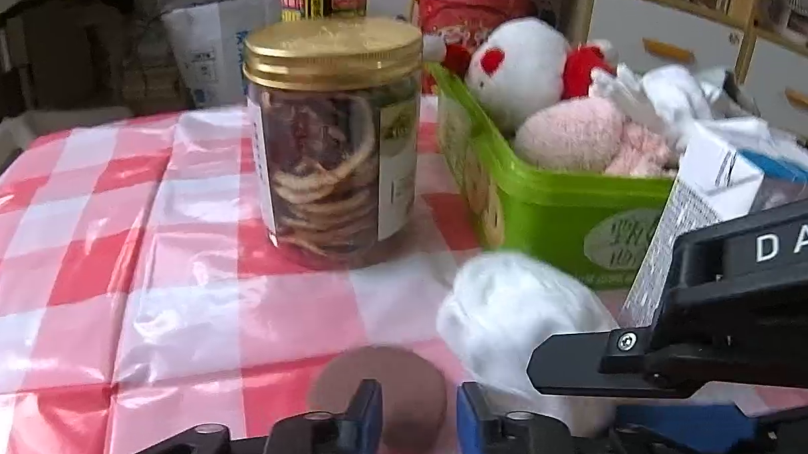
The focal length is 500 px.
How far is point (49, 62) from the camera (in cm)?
112.3
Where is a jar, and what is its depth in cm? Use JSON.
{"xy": [332, 85], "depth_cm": 18.9}
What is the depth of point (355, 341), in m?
0.209
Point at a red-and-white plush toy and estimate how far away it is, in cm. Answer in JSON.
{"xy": [525, 67], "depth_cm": 25.5}
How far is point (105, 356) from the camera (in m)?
0.188
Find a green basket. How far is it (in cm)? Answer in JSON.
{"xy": [585, 224], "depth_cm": 21.1}
